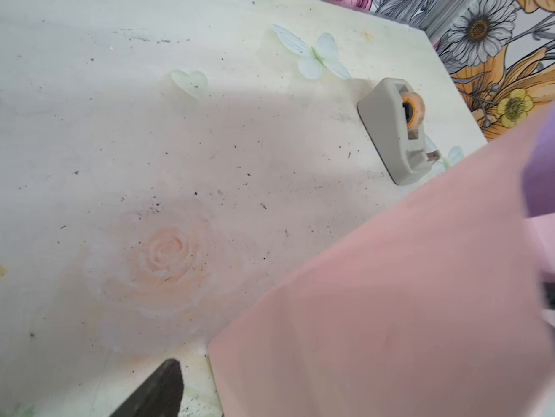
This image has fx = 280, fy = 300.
Estimate the real-world distance between the spot at (267, 245) and the spot at (202, 58). (in centimeters) Roughly is fine. Don't use digits.

Nineteen centimetres.

Looking at this photo, what's the depth of the spot at (202, 58), in centimeters? Roughly is fine. Don't use digits.

Thirty centimetres.

Estimate depth: the spot at (267, 245). (in centimeters) Roughly is fine. Don't use digits.

Twenty-four centimetres.

does the spot at (1, 328) sit further than 9 centimetres away from the lens
Reply YES or NO.

YES.

depth check: the spot at (153, 185) vs the spot at (357, 172), which is farther

The spot at (357, 172).

Based on this photo, what's the distance between the spot at (133, 161) and the spot at (153, 185), in centimeters? Roughly is fine. Don't use digits.

Two centimetres.

I'm checking: the spot at (127, 88) further than 50 centimetres from the camera? Reply YES or NO.

NO.

Let me know the depth of the spot at (133, 161). (in centimeters) Roughly is fine. Don't use digits.

Twenty-three centimetres.

